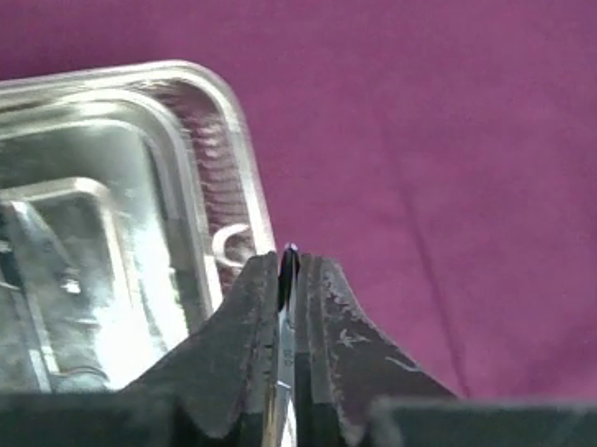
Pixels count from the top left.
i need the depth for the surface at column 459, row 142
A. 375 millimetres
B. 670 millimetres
A
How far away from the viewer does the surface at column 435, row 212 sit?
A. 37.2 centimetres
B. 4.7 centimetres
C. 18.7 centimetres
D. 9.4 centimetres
A
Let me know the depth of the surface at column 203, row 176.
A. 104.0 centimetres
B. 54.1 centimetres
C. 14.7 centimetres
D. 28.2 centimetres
D
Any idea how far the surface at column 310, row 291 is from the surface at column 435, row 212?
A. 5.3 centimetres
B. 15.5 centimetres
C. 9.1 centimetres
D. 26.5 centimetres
D
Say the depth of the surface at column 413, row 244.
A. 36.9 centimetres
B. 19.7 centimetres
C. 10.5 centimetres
A
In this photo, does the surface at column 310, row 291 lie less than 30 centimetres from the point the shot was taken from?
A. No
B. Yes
B
